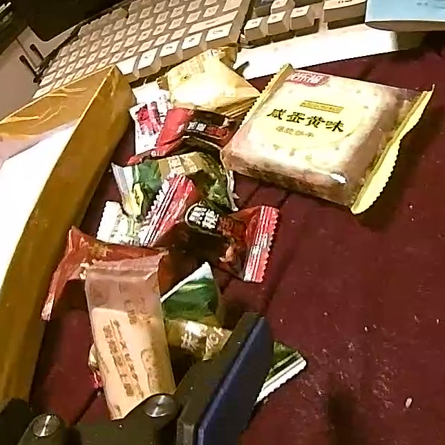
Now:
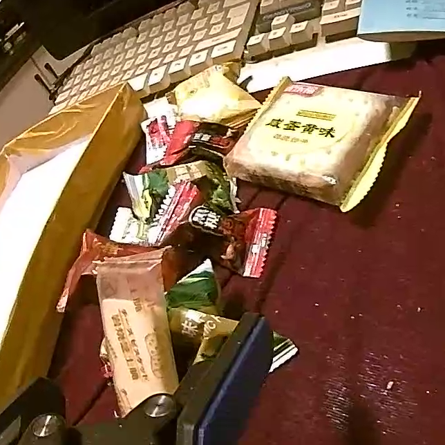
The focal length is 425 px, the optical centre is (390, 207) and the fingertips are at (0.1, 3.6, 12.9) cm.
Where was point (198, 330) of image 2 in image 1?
[200, 345]
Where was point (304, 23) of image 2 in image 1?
[305, 8]
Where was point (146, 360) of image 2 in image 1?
[142, 377]
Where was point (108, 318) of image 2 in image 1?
[98, 328]
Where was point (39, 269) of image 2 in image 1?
[22, 268]
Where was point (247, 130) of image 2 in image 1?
[246, 120]
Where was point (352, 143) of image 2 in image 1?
[362, 138]
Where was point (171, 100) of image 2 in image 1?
[163, 85]
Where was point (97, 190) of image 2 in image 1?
[83, 181]
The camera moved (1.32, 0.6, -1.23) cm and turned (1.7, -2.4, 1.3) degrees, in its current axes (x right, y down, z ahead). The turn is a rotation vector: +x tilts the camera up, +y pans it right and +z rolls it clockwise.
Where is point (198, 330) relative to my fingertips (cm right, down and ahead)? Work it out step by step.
Match in image 1: (200, 345)
Lens distortion: large, but it has little effect on this depth
Corrected for the turn = (200, 345) rotated by (-1.7, 2.4, -1.3) degrees = (222, 361)
Shift in y = 361 - 330 = 31 px
Pixels from centre = 361 - 207 = 154 px
Depth = (focal length * move down - pixels from centre * move ahead) / shift = (425 * 0.6 - 154 * (-1.23)) / 31 = (255 - (-189.42)) / 31 = 444.42 / 31 = 14.3 cm
Right of the camera: about -7.2 cm
Down from the camera: about 4.6 cm
Offset = (right, down, depth) - fingertips = (-7.2, 4.6, 14.3) - (0.1, 3.6, 12.9) = (-7.3, 1.0, 1.4) cm
Would closing now pinch that exact spot? no
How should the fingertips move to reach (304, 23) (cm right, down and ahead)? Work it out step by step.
Match in image 1: (305, 8)
Lens distortion: large, but it has little effect on this depth
Corrected for the turn = (305, 8) rotated by (-1.7, 2.4, -1.3) degrees = (320, 26)
Shift in x = 320 - 304 = 16 px
Pixels from centre = 320 - 390 = -70 px
Depth = (focal length * move right - pixels from centre * move ahead) / shift = (425 * 1.32 - (-70) * (-1.23)) / 16 = (561 - 86.1) / 16 = 474.9 / 16 = 29.7 cm
Right of the camera: about -6.6 cm
Down from the camera: about -13.9 cm
Offset = (right, down, depth) - fingertips = (-6.6, -13.9, 29.7) - (0.1, 3.6, 12.9) = (-6.7, -17.5, 16.8) cm
Would closing now pinch that exact spot? no
